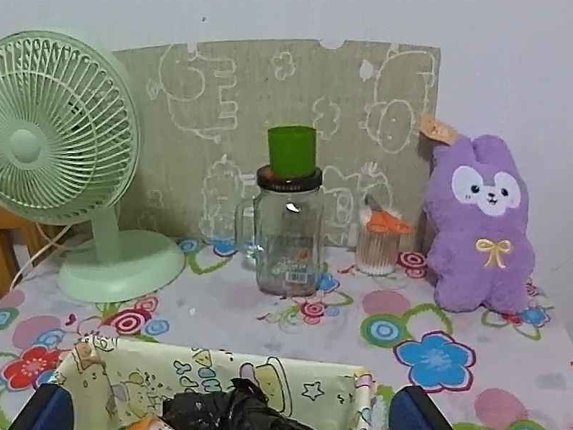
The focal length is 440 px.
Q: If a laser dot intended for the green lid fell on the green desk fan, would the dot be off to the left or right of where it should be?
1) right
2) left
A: 2
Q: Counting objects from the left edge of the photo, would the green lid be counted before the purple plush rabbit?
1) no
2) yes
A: 2
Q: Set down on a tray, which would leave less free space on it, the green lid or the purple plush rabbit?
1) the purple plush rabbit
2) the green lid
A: 1
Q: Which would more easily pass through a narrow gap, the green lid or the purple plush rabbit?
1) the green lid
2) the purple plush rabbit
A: 1
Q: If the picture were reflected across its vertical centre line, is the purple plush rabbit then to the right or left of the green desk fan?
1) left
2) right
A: 1
